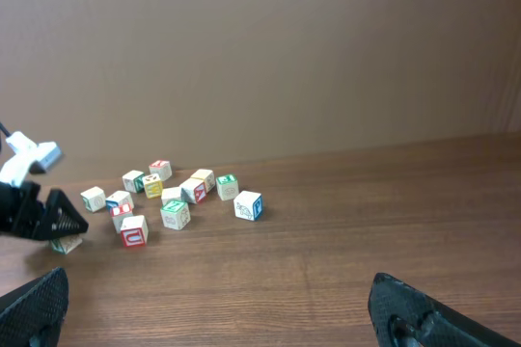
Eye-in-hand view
Prompt: Is the pale wooden cube at (248, 200) less than 20 centimetres from where the fingers end? Return a boolean.
Response: False

Prompt: L/R offset to the baseball block at (176, 211) from the tips (centimeters)? Leave out the unit. Count right as positive.
Response: -6.3

Prompt: If we only count the gripper's forward direction, how far is the baseball block at (176, 211) from the fingertips (centimeters)? Leave out the unit.
Response: 31.0

